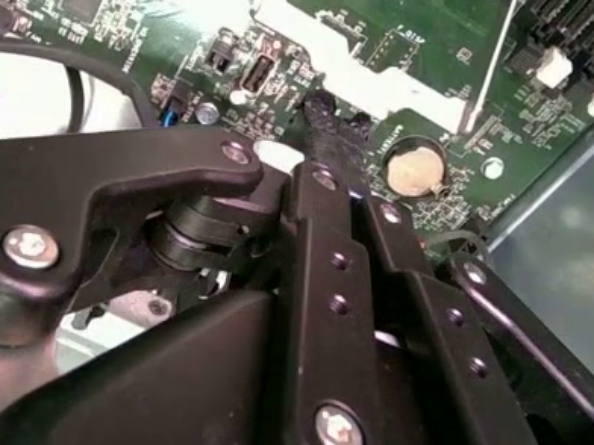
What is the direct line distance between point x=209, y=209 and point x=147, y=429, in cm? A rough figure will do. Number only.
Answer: 5
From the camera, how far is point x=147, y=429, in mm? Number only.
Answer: 61
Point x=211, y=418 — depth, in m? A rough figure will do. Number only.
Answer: 0.07
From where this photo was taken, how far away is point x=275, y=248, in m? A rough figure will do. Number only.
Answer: 0.11
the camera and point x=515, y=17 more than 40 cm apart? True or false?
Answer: False.
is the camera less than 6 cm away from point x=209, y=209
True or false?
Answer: False.
